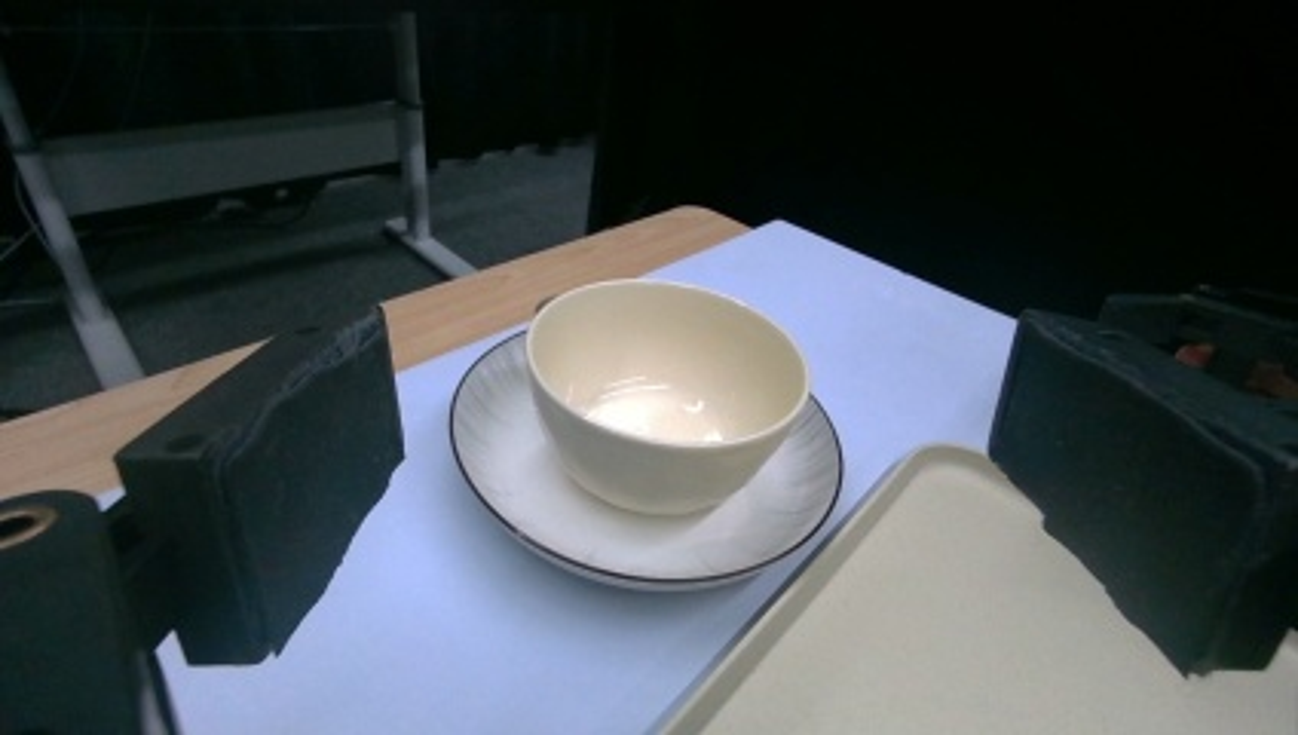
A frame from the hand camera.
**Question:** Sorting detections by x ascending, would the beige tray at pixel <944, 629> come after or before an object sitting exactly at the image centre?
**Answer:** After.

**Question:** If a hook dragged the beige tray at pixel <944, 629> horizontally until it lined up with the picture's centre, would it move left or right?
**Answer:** Left.

